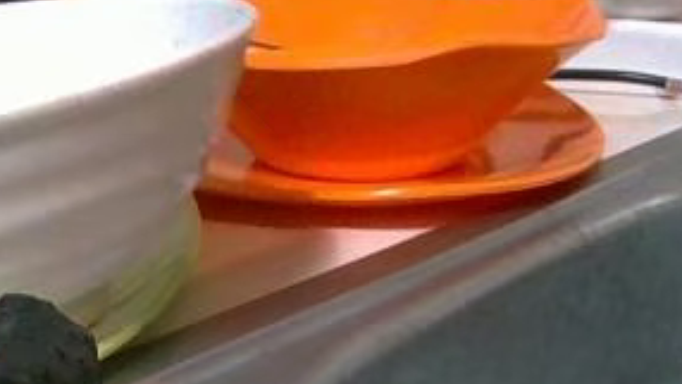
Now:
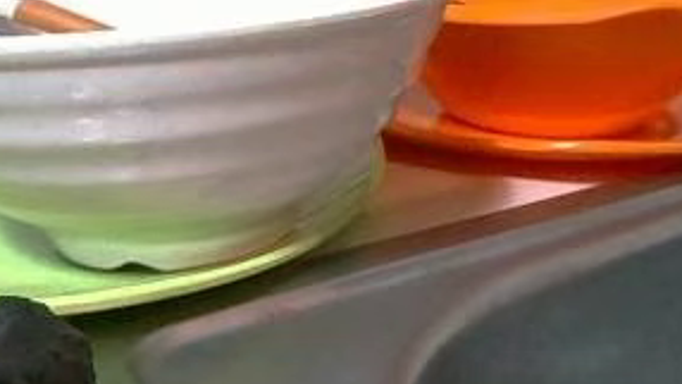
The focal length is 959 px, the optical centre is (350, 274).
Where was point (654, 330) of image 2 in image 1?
[499, 376]
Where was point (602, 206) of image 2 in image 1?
[435, 255]
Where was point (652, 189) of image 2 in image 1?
[481, 230]
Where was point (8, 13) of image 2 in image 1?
out of view
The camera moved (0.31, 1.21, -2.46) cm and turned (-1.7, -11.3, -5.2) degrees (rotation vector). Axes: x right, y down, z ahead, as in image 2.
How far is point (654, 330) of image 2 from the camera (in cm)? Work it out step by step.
In image 1: (499, 376)
Lens distortion: small
Without the rotation = (499, 376) rotated by (1.7, 11.3, 5.2) degrees = (691, 374)
Disparity in y = 374 - 330 = 44 px
Pixels from centre = 374 - 274 = 100 px
Depth = (focal length * move down - pixels from centre * move ahead) / disparity = (959 * 1.21 - 100 * (-2.46)) / 44 = (1160.39 - (-246)) / 44 = 1406.39 / 44 = 32.0 cm
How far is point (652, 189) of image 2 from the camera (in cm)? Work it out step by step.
In image 1: (481, 230)
Lens distortion: small
Without the rotation = (481, 230) rotated by (1.7, 11.3, 5.2) degrees = (687, 220)
Disparity in x = 687 - 652 = 35 px
Pixels from centre = 687 - 350 = 337 px
Depth = (focal length * move right - pixels from centre * move ahead) / disparity = (959 * 0.31 - 337 * (-2.46)) / 35 = (297.29 - (-829.02)) / 35 = 1126.31 / 35 = 32.2 cm
